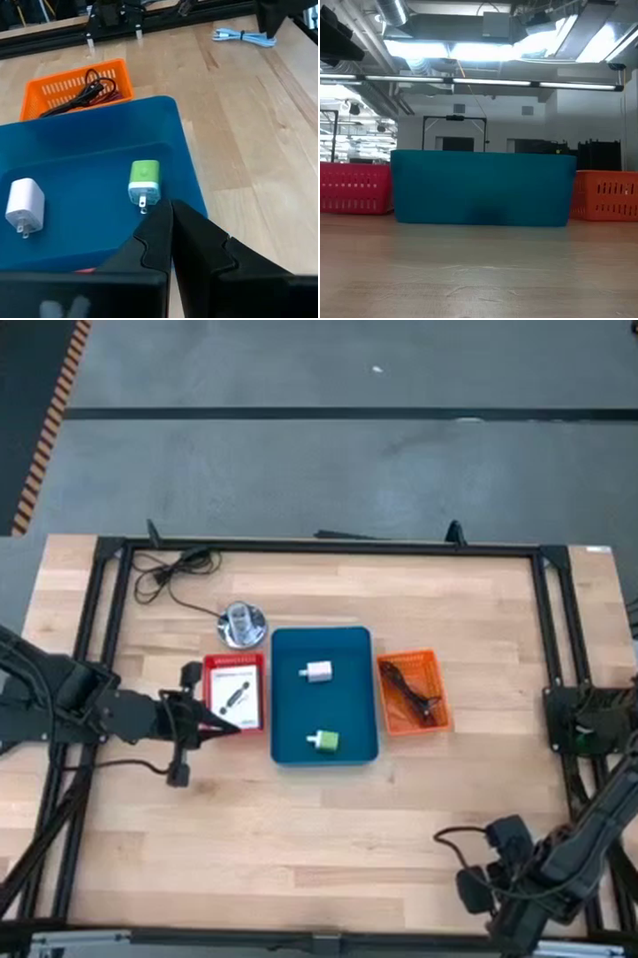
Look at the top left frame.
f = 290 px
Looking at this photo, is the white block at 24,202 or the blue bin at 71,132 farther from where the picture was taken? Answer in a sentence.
Of the pair the white block at 24,202 and the blue bin at 71,132, the one farther out is the blue bin.
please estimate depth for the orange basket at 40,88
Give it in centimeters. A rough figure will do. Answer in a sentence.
The camera sees the orange basket at 40,88 at a depth of 45 cm.
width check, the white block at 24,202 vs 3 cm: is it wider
Yes.
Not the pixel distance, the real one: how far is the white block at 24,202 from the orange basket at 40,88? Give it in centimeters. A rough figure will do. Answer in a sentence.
Taking depth into account, the white block at 24,202 and the orange basket at 40,88 are 23 cm apart.
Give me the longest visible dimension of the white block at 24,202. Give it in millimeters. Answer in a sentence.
The overall length of the white block at 24,202 works out to 64 mm.
